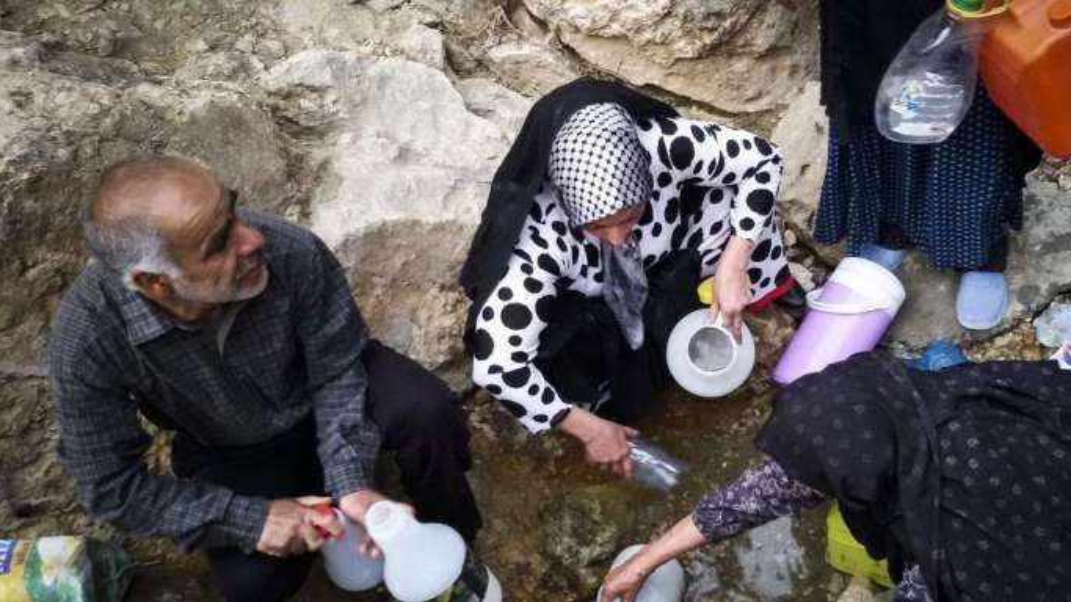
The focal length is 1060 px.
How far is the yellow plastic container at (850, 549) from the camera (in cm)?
286.6
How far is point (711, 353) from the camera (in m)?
3.158
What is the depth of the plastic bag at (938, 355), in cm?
337.9
